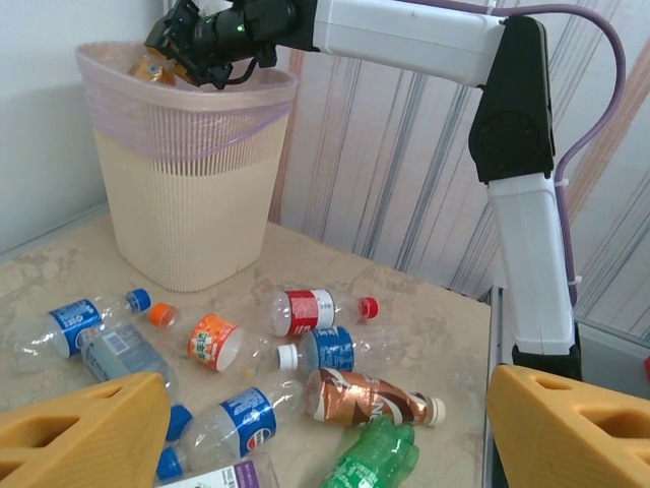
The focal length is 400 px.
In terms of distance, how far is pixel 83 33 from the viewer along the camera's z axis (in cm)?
66.7

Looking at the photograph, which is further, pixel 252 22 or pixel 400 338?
pixel 400 338

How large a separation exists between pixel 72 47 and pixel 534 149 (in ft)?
2.384

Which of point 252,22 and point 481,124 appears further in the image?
point 252,22

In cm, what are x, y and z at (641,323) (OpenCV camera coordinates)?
(56.5, 14.5, 69.1)

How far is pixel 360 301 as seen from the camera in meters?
0.594

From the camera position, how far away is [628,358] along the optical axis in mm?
656

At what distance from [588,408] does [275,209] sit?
0.831m

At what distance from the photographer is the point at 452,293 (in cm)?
71.9

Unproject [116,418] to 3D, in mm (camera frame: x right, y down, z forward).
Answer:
(-38, 33, 73)

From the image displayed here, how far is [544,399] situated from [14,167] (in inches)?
31.68

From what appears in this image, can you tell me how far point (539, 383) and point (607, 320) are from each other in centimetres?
79.7

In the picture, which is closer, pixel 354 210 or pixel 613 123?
pixel 613 123

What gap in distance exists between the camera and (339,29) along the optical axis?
15.02 inches

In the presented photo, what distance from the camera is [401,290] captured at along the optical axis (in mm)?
700

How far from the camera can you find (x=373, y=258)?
84.0 centimetres

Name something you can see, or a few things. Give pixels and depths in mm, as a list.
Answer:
- copper bottle (361, 400): 429 mm
- bin (184, 203): 501 mm
- plastic bottles (306, 308): 522 mm

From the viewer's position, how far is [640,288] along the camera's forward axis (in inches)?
26.19
